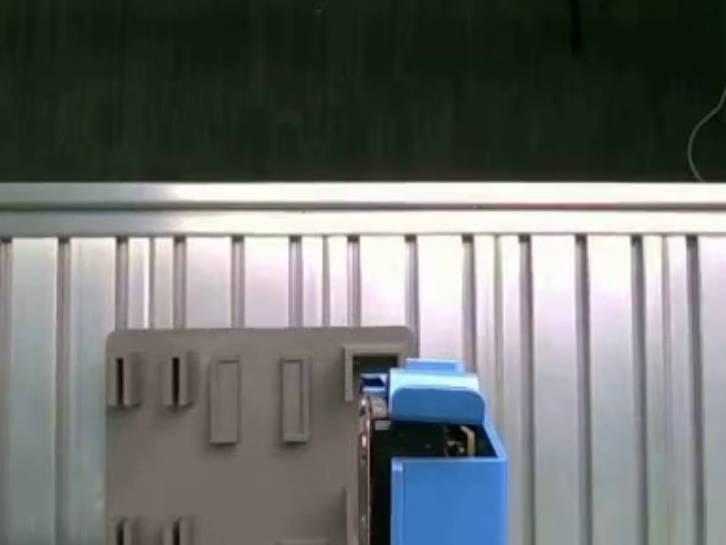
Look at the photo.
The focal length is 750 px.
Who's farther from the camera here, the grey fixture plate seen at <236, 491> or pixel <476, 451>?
The grey fixture plate seen at <236, 491>
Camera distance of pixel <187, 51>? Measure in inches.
Around 54.7 inches
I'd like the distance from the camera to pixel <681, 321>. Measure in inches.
Around 20.4 inches
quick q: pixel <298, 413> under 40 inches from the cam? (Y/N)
Y
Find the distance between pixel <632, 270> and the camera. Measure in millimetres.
Around 524 millimetres
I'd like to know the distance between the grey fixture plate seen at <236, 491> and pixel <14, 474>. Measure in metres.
Around 0.152 metres
